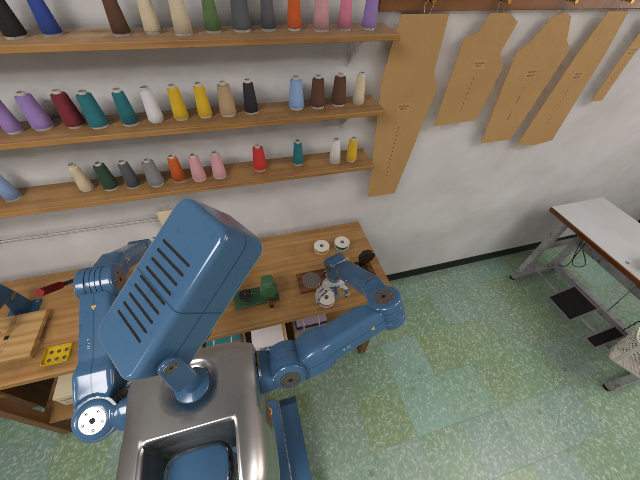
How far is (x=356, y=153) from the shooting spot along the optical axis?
4.446 ft

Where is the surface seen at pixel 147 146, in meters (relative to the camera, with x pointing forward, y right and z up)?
(1.182, -0.707, 0.383)

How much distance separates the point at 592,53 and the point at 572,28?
0.184m

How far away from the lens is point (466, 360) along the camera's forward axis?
83.53 inches

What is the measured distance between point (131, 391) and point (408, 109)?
1.430 meters

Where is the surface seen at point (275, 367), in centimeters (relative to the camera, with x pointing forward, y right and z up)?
(74.1, -11.4, -32.8)

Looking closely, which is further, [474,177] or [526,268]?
[526,268]

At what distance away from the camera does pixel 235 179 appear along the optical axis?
1.253m

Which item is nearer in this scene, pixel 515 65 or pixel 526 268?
pixel 515 65

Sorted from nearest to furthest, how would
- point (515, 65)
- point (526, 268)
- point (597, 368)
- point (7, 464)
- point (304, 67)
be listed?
point (304, 67) < point (515, 65) < point (7, 464) < point (597, 368) < point (526, 268)

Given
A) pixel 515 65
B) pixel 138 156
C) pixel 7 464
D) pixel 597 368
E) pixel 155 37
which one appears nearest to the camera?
pixel 155 37

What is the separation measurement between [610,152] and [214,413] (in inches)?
114.36

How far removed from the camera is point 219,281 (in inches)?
17.75

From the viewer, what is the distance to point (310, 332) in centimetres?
80.0

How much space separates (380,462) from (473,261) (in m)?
1.871

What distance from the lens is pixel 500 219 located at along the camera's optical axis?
7.644 ft

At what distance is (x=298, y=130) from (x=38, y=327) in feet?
4.756

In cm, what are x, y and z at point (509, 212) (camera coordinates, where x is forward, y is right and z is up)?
(229.0, 150.4, 21.8)

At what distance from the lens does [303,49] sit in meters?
1.079

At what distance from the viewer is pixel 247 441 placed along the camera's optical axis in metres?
0.595

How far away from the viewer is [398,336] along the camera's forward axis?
7.303 feet

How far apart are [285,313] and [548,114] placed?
1.773m

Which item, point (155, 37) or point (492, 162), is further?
point (492, 162)
